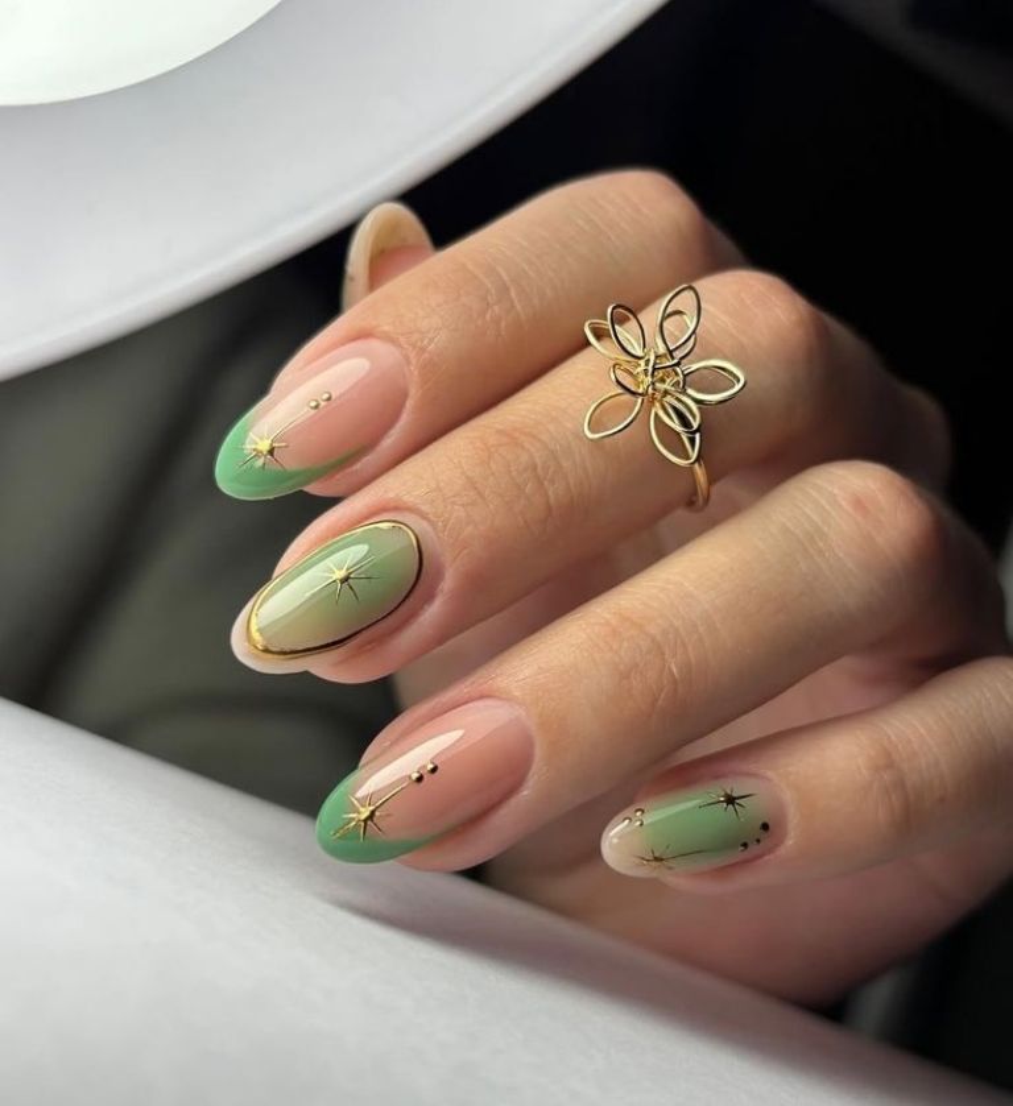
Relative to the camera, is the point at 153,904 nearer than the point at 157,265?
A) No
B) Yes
B) Yes
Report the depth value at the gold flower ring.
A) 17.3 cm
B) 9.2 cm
A) 17.3 cm
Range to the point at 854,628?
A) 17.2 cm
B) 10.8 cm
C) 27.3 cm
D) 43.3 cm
A) 17.2 cm
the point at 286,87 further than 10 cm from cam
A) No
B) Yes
B) Yes
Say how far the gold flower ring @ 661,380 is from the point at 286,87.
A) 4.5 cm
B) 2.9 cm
A) 4.5 cm
